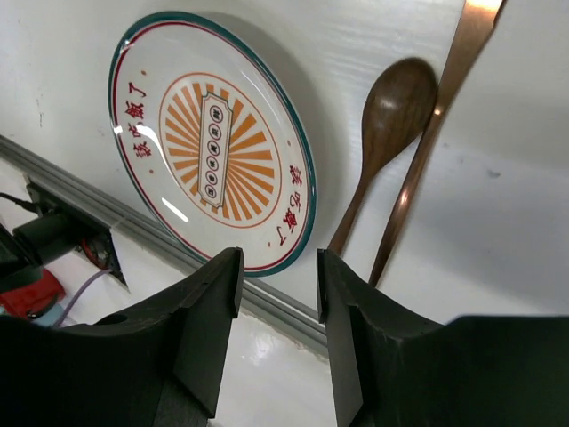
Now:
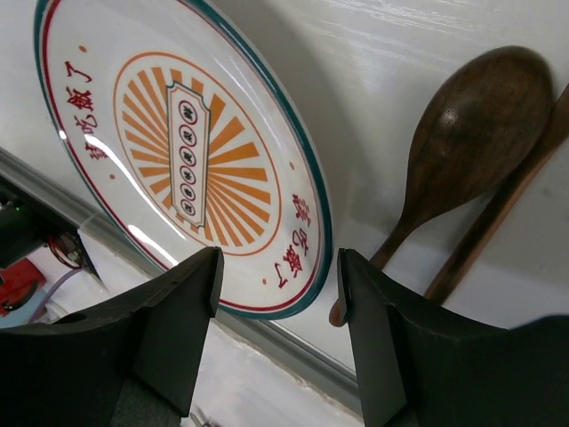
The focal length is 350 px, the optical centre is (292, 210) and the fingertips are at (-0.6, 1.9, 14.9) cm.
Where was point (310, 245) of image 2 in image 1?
[302, 201]
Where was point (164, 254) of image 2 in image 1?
[188, 235]
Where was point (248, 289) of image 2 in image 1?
[256, 253]
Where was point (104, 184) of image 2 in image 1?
[144, 178]
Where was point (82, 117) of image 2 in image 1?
[134, 124]
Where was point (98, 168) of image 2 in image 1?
[141, 165]
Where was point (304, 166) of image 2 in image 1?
[297, 141]
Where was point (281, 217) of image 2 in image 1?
[282, 187]
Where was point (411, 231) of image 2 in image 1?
[370, 178]
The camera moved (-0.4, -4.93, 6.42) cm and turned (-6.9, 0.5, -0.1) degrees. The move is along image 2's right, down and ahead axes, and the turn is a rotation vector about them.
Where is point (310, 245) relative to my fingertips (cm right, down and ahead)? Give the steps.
Match in image 1: (302, 201)
Lens distortion: small
Without the rotation = (302, 201) rotated by (6.9, -0.5, 0.1) degrees = (299, 159)
Disparity in y = 159 - 245 = -86 px
Pixels from centre = 159 - 210 = -51 px
Depth = (focal length × move down - pixels from centre × move ahead) / disparity = (350 × (-4.93) - (-51) × 6.42) / (-86) = (-1725.5 - (-327.42)) / (-86) = -1398.08 / (-86) = 16.3 cm
Right of the camera = (x - centre x) × depth / focal length = (310 - 292) × 16.3 / 350 = 0.8 cm
Down from the camera = (y - centre y) × depth / focal length = (245 - 210) × 16.3 / 350 = 1.6 cm
Offset = (right, down, depth) - fingertips = (0.8, 1.6, 16.3) - (-0.6, 1.9, 14.9) = (1.4, -0.3, 1.4) cm
Between the fingers? maybe
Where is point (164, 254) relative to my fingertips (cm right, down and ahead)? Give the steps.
Match in image 1: (188, 235)
Lens distortion: small
Without the rotation = (188, 235) rotated by (6.9, -0.5, 0.1) degrees = (185, 193)
Disparity in y = 193 - 254 = -61 px
Pixels from centre = 193 - 210 = -17 px
Depth = (focal length × move down - pixels from centre × move ahead) / disparity = (350 × (-4.93) - (-17) × 6.42) / (-61) = (-1725.5 - (-109.14)) / (-61) = -1616.36 / (-61) = 26.5 cm
Right of the camera = (x - centre x) × depth / focal length = (164 - 292) × 26.5 / 350 = -9.7 cm
Down from the camera = (y - centre y) × depth / focal length = (254 - 210) × 26.5 / 350 = 3.3 cm
Offset = (right, down, depth) - fingertips = (-9.7, 3.3, 26.5) - (-0.6, 1.9, 14.9) = (-9.1, 1.4, 11.6) cm
Between the fingers? no
